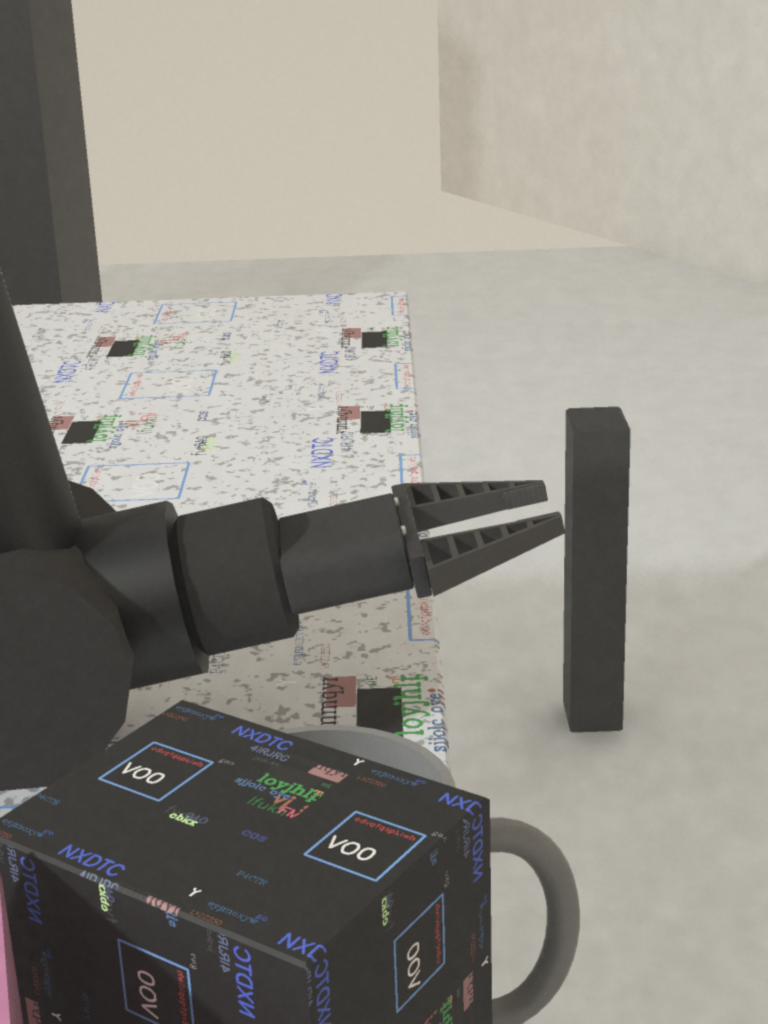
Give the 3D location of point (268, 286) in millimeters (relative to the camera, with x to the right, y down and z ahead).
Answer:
(-317, -618, 4395)

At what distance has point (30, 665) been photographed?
605 millimetres

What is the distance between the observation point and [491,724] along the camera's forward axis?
2149 mm

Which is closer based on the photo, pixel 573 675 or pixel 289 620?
pixel 289 620

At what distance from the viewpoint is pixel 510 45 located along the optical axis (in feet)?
16.416

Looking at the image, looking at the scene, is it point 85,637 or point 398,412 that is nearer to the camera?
point 85,637

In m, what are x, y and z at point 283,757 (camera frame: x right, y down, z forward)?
(-0.023, 0.055, 0.361)

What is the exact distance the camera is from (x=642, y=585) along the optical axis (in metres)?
2.537

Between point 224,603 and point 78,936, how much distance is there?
0.987 ft

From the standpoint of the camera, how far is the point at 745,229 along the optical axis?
4.240m

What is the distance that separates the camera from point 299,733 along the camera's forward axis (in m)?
0.484

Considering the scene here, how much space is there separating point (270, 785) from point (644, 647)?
2035mm

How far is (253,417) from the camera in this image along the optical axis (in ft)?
3.599

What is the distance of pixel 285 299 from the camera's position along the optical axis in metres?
1.388

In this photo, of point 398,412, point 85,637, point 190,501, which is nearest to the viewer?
point 85,637

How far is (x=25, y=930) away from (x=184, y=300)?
1.095 m

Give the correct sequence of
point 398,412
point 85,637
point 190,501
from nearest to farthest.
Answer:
point 85,637 → point 190,501 → point 398,412

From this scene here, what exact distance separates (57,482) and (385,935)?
0.345m

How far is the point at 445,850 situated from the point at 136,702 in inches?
16.47

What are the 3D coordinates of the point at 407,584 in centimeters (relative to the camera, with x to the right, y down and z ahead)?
(0.9, 2.9, 63.1)

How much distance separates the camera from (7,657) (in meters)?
0.603

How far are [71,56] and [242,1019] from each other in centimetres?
304.9

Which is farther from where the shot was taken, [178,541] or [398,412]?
[398,412]
